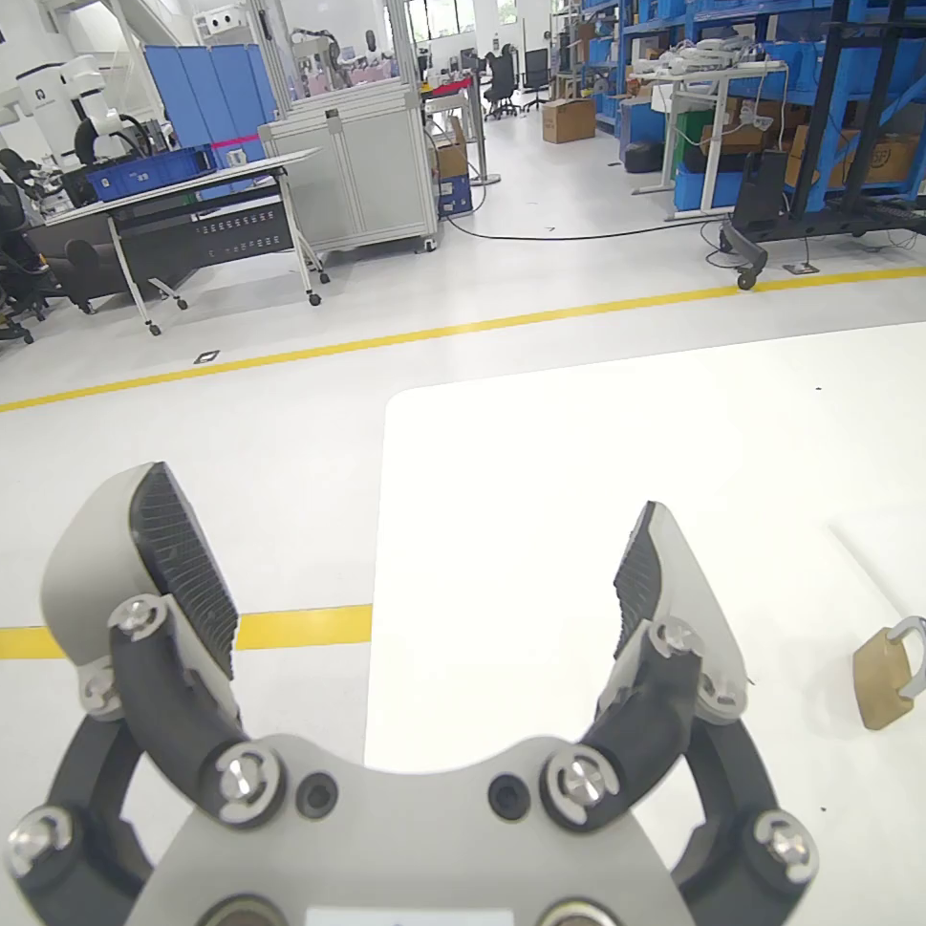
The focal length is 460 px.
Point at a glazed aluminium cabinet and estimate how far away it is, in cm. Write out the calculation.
Location: (359, 166)
Endpoints: (274, 119), (421, 102)
Span in the image = sqrt((421 - 274)**2 + (119 - 102)**2) = 148 px
Real span ~ 81.8 cm
Depth = focal length * real span / span in the image = 460 * 81.8 / 148 = 254.2 cm
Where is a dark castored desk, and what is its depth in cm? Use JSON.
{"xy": [208, 231], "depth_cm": 239.2}
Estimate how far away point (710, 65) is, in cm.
208.7
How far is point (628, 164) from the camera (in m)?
3.633
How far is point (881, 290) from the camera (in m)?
1.760
